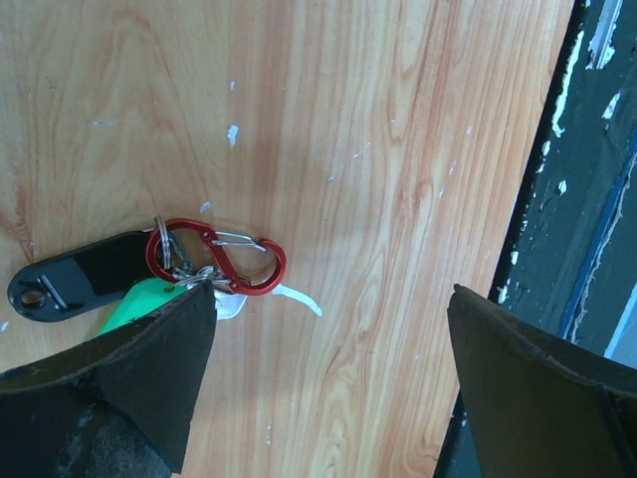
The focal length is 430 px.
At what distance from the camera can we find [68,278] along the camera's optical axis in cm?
13.9

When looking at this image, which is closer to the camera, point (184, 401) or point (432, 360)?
point (184, 401)

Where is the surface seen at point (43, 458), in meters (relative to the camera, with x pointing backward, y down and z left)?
(-0.064, 0.032, 0.041)

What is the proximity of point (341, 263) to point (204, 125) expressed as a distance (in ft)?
0.257

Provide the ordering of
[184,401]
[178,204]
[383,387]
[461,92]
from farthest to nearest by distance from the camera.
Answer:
[383,387], [461,92], [178,204], [184,401]

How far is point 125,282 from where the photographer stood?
0.147 metres

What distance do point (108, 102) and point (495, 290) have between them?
7.90 inches

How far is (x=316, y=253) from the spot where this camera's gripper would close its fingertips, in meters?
0.029

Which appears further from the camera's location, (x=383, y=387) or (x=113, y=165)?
(x=383, y=387)

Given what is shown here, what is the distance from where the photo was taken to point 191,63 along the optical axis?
130 mm

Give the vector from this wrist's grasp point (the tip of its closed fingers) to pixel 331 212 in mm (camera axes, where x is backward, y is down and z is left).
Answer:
(-21, -29, -1)

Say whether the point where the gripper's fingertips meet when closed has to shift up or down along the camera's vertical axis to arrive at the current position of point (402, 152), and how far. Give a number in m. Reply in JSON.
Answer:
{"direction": "up", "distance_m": 0.053}

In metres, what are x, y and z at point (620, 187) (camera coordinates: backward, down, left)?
(-0.229, -0.028, -0.167)

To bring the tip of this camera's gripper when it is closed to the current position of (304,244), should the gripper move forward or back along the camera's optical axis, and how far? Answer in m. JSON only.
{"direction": "forward", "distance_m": 0.022}

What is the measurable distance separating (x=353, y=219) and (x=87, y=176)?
9.5 cm

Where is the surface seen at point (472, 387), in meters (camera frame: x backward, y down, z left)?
(-0.122, 0.043, -0.045)

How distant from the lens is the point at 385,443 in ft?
0.814

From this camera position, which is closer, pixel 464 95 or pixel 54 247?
pixel 54 247

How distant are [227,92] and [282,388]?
0.433 ft

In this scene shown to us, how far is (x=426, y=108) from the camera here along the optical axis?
16.6 cm

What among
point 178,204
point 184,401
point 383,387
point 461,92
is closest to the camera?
point 184,401

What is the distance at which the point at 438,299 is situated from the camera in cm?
21.3

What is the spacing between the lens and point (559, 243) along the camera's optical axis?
231 mm

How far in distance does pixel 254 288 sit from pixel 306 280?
2.3cm

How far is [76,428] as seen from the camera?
0.071m

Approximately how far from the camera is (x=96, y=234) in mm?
141

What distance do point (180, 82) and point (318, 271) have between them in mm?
88
